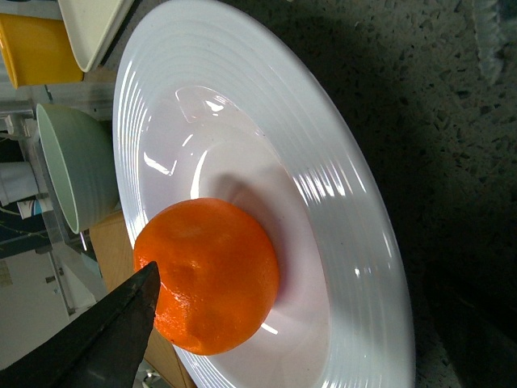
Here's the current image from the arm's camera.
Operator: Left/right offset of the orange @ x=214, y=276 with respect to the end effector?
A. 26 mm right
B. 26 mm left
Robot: B. 26 mm left
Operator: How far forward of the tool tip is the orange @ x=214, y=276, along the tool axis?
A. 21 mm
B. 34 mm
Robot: A. 21 mm
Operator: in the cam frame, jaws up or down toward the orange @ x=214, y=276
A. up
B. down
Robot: B. down
